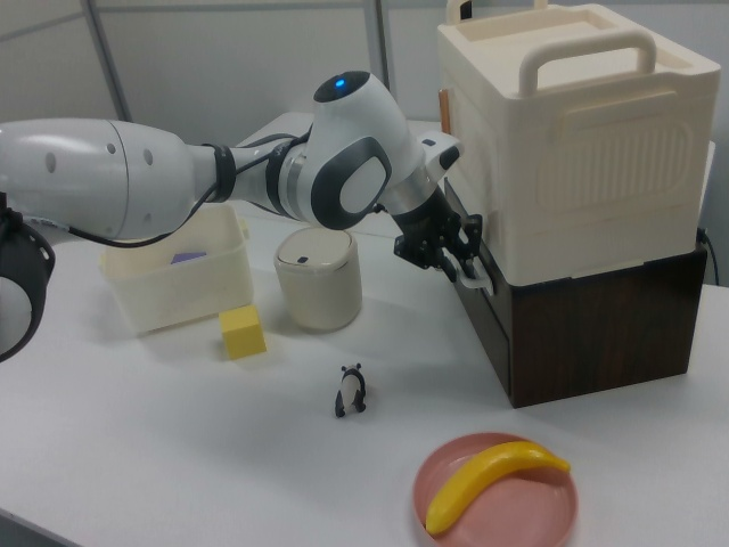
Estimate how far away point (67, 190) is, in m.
0.567
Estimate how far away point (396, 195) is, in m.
0.845
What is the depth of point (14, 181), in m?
0.547
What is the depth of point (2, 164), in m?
0.545
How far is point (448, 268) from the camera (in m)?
0.997
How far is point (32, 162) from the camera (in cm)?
55.2
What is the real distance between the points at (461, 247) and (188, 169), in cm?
45.5
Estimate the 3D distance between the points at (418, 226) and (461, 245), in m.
0.109
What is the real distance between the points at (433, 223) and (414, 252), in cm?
9.7
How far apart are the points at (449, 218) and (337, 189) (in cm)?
21.0
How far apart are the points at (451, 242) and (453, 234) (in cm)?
1.2
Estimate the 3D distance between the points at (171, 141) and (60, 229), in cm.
12.6
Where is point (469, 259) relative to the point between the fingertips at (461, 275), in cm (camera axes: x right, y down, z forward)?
0.8, -2.3, -2.6
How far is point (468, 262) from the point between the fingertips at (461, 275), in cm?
3.8
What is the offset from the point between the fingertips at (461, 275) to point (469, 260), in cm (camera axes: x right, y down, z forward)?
0.7, -2.1, -3.2
